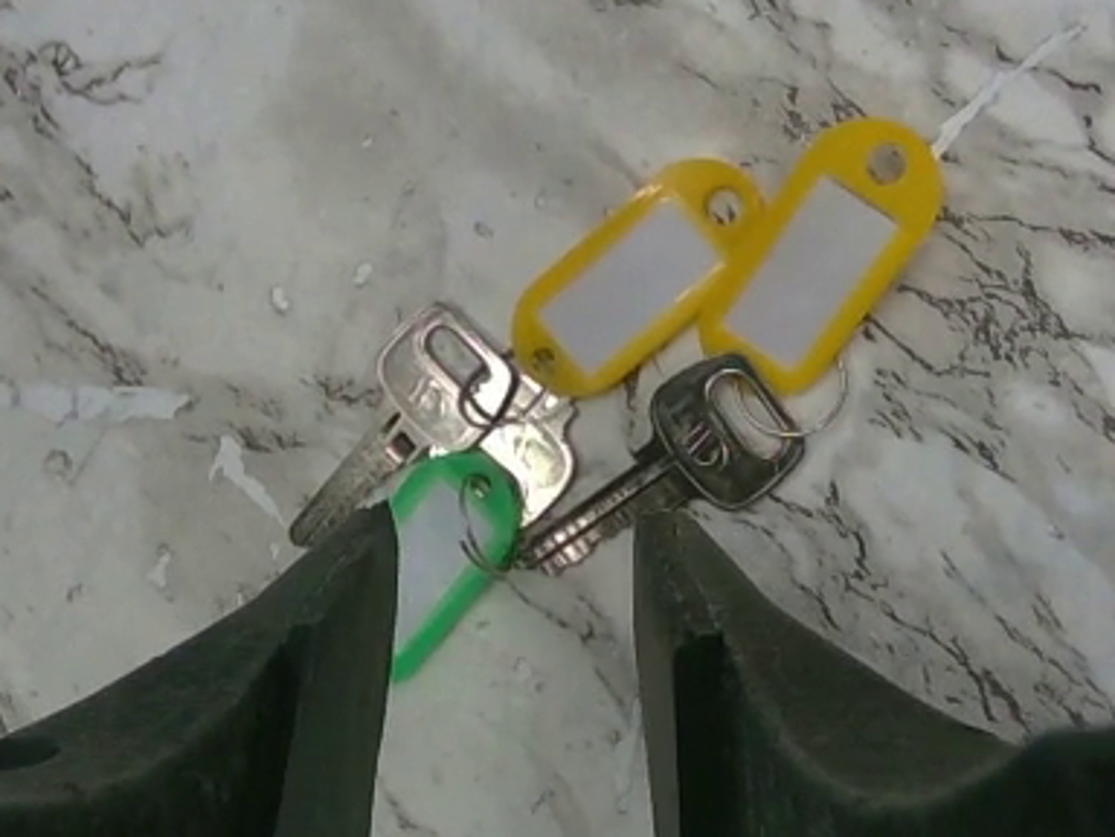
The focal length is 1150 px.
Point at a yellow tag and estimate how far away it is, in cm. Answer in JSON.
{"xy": [634, 280], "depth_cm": 19.0}
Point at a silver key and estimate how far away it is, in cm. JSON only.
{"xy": [712, 457], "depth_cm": 18.9}
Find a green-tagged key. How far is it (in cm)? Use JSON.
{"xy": [454, 501], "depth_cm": 19.9}
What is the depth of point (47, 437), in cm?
22.4
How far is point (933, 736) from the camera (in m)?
0.08
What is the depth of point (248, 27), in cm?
21.1
